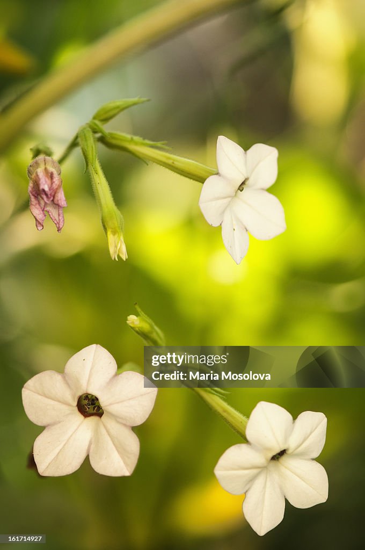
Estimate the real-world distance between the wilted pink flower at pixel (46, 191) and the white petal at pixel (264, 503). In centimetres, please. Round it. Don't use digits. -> thirteen centimetres
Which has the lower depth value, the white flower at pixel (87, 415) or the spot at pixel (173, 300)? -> the white flower at pixel (87, 415)
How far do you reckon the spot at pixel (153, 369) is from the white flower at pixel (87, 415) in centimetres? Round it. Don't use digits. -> four centimetres
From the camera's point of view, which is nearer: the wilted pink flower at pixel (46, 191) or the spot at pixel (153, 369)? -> the wilted pink flower at pixel (46, 191)
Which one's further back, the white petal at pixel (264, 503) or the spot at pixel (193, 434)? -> the spot at pixel (193, 434)
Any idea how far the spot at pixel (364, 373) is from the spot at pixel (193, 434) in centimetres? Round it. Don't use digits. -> nine centimetres
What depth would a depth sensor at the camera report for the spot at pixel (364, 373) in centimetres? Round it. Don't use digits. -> thirty-four centimetres
